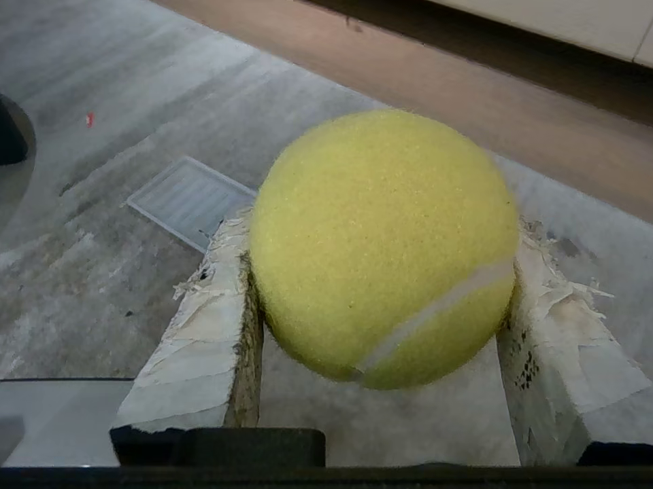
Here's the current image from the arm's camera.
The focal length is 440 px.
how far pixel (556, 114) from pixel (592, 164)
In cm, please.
18.7
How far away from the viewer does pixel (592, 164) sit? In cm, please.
98.9
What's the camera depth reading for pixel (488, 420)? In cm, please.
68.1
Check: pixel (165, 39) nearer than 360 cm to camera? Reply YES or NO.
YES
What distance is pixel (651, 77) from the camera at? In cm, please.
116.4
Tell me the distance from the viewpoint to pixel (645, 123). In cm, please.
106.2
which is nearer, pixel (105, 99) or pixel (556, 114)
pixel (556, 114)
